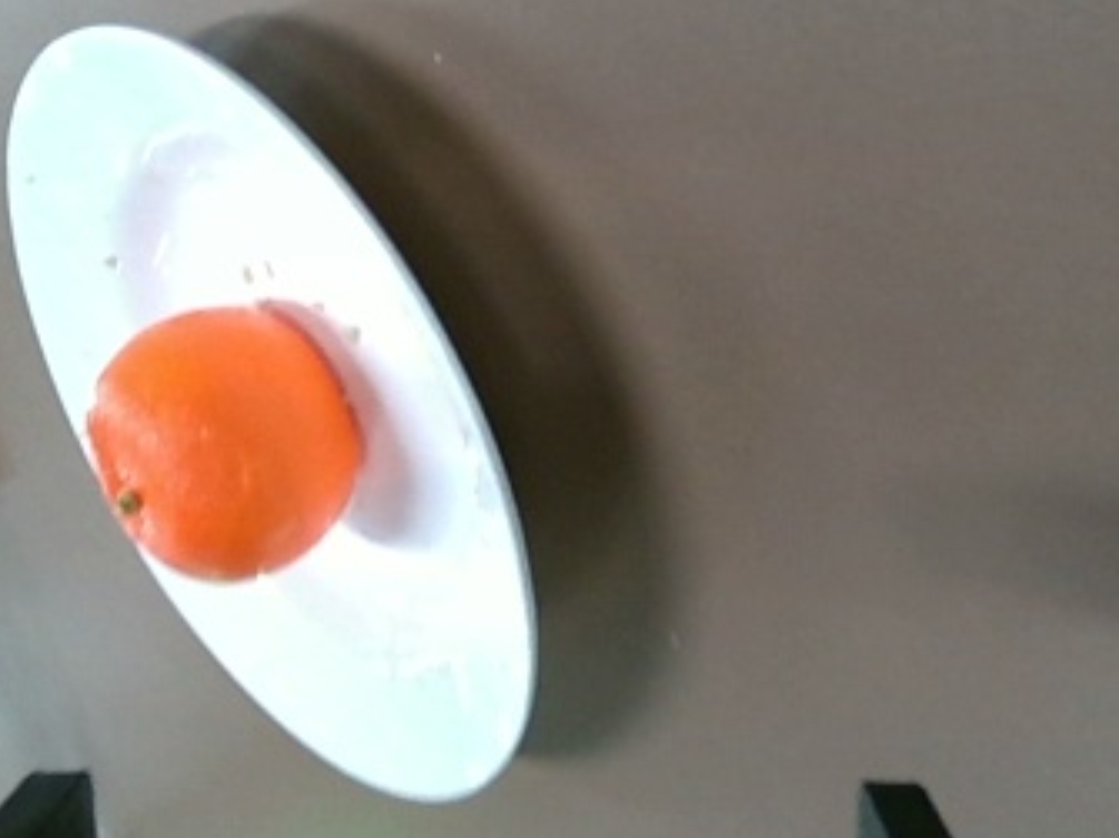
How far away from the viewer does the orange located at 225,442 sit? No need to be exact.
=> The camera is 32 cm from the orange located at 225,442.
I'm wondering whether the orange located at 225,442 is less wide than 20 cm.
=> yep
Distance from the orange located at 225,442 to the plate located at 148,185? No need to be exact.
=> Roughly 8 cm.
